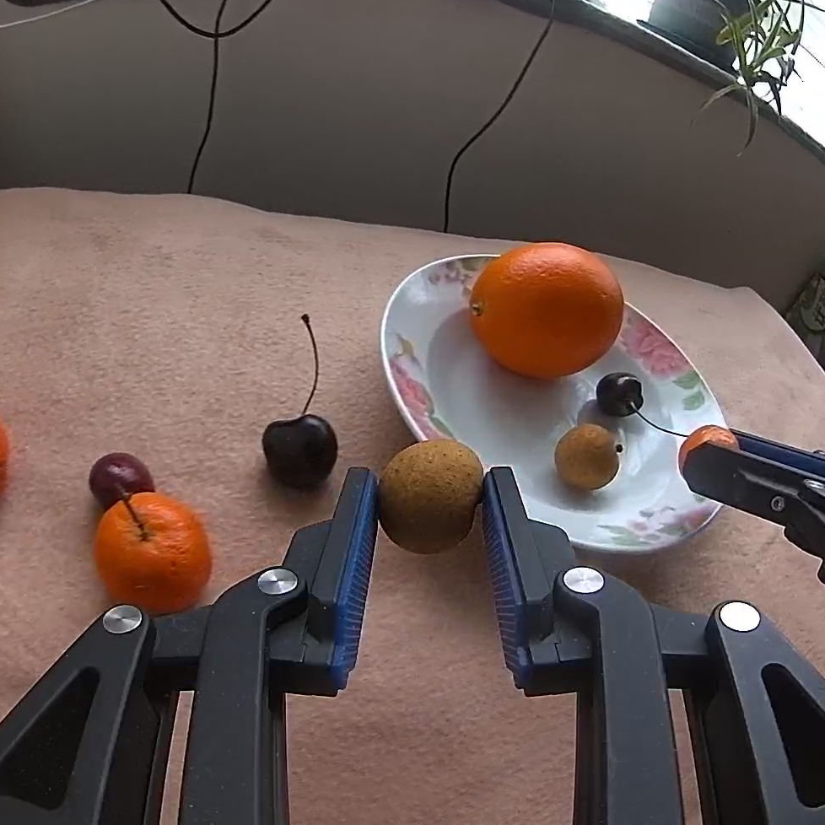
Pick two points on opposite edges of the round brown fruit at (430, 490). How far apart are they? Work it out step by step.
Physical span ≈ 2.7 cm
Opposite edges: (427, 554), (433, 440)
Span in the image = √((433 − 427)² + (554 − 440)²) = 114 px
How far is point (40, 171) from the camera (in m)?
0.362
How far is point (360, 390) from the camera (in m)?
0.226
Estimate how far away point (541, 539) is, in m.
0.092
